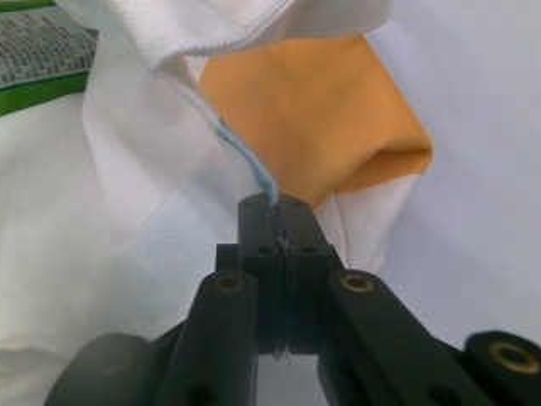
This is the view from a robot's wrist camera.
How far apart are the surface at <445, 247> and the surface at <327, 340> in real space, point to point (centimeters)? Best guess: 11.8 cm.
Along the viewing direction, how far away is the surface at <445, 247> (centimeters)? The camera is 17.3 cm from the surface at <445, 247>.
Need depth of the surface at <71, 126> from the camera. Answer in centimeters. Approximately 15.3 cm.
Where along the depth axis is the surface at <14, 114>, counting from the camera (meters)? I'd estimate 0.140 m.
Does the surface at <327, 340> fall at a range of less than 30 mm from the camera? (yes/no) no
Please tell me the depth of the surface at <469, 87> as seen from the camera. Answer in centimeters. Somewhere near 20.0 cm.
